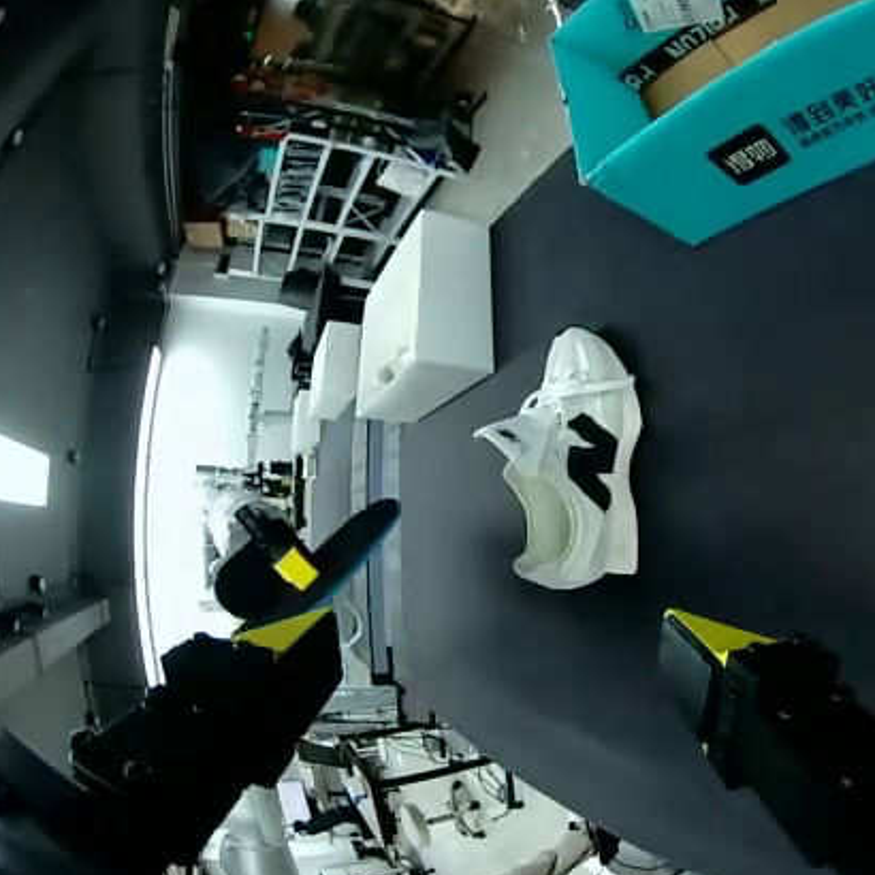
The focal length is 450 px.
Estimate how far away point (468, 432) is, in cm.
80.2
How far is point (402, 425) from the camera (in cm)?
112.4
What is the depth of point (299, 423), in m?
2.72
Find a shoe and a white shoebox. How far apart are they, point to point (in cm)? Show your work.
Shoe: pixel (566, 447), depth ~ 43.7 cm
White shoebox: pixel (430, 308), depth ~ 68.0 cm
Gap in the image plane ~ 28.7 cm
Depth gap = 68.0 - 43.7 = 24.3 cm
Straight-line distance = sqrt(gap in the image plane**2 + depth gap**2) = sqrt(28.7**2 + 24.3**2) = 37.6 cm
